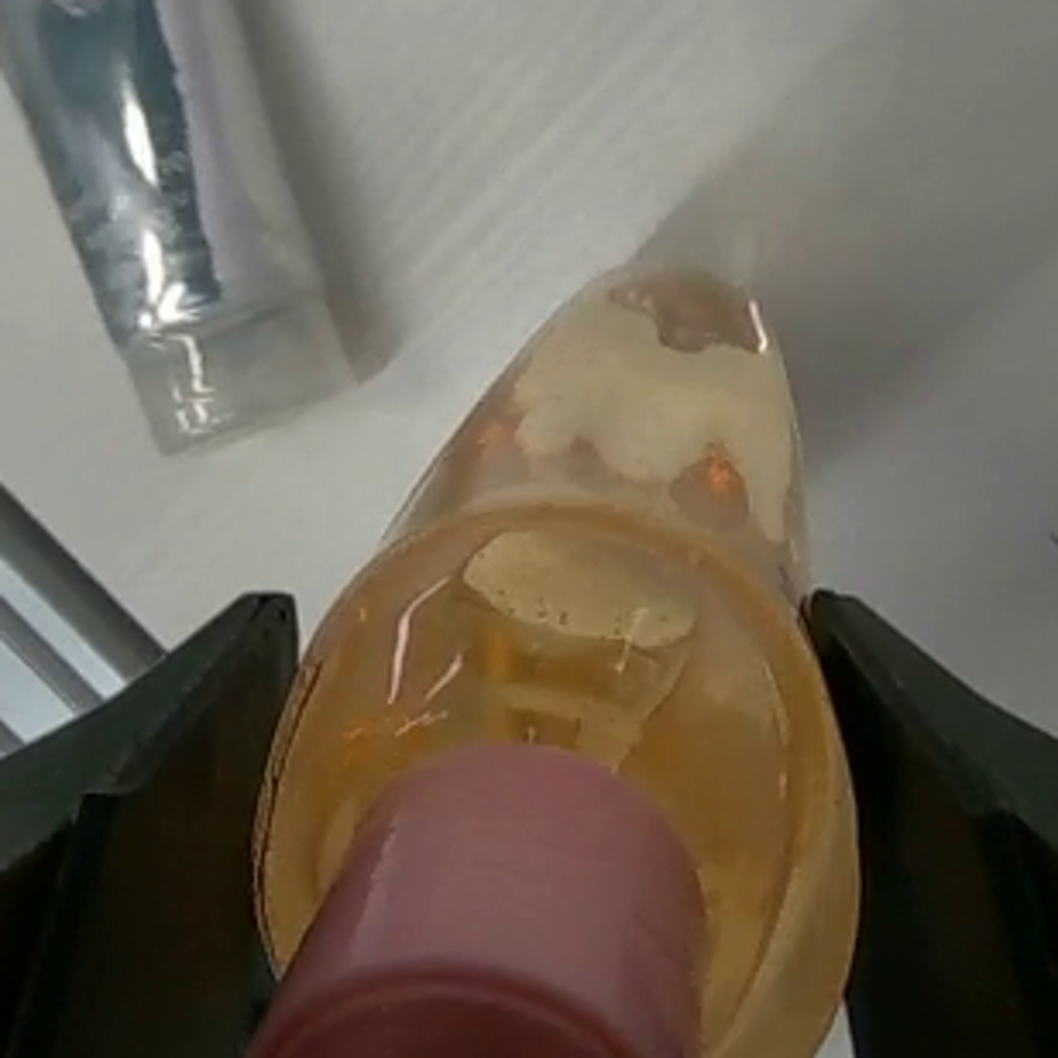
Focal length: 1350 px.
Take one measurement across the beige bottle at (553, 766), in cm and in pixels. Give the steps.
True span ≈ 5.1 cm
Edges: (274, 746), (846, 789)
Span in pixels = √((846 − 274)² + (789 − 746)²) = 574 px
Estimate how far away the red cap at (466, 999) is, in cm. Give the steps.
True span ≈ 2.7 cm
Edges: (276, 999), (695, 999)
Span in pixels = 695 − 276 = 419 px
Distance = focal length × true span ÷ span in pixels = 1350 × 2.7 ÷ 419 = 8.7 cm
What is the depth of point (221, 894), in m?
0.11
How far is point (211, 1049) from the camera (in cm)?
11.1
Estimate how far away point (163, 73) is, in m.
0.29
